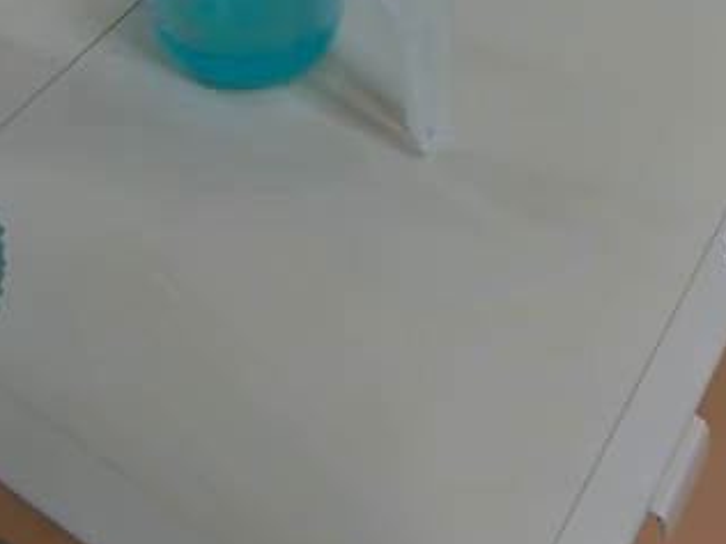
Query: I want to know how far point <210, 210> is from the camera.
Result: 344 mm
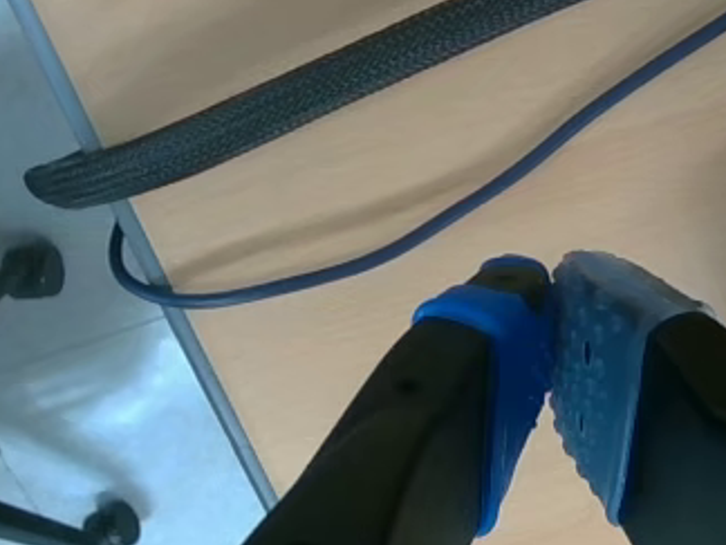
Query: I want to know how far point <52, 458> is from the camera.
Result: 1245 mm
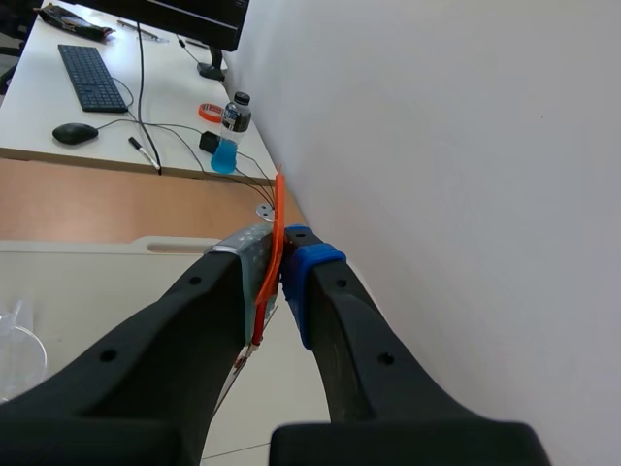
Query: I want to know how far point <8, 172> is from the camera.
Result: 764 mm
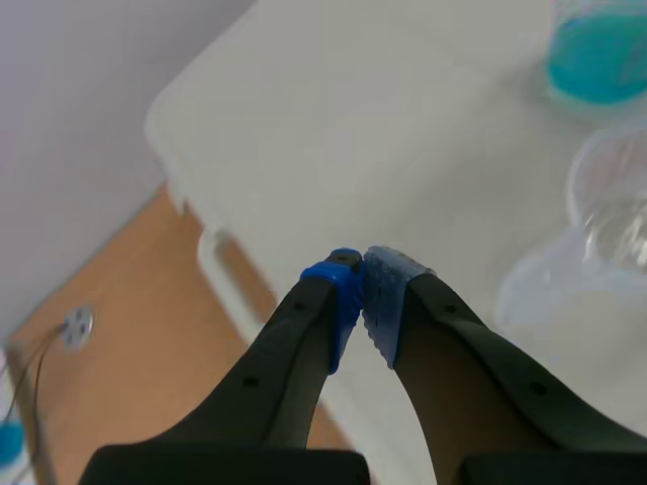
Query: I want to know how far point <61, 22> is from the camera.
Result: 480 mm
